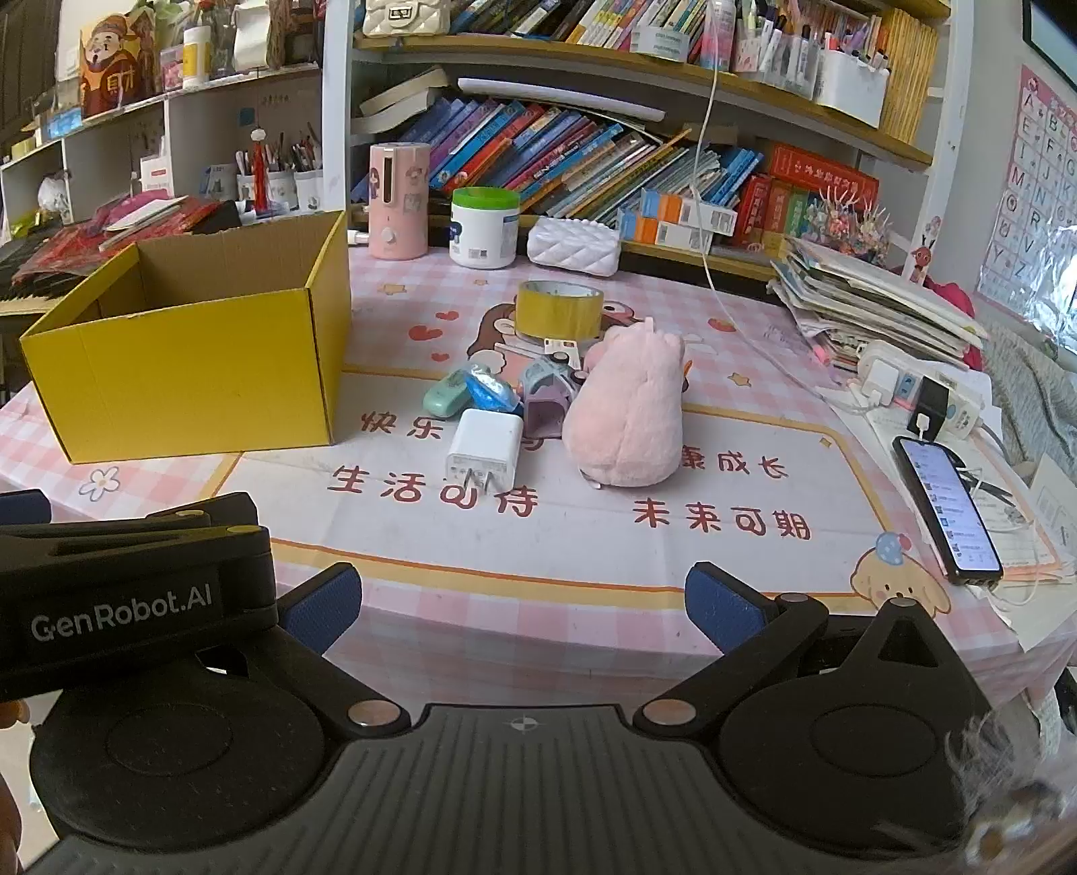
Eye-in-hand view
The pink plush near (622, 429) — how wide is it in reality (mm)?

68 millimeters

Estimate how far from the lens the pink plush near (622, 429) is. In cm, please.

30.0 centimeters

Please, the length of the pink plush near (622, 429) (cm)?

10.3 centimeters

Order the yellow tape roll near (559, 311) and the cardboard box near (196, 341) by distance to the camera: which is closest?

the cardboard box

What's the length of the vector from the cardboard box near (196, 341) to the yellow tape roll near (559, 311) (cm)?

31.4 centimeters

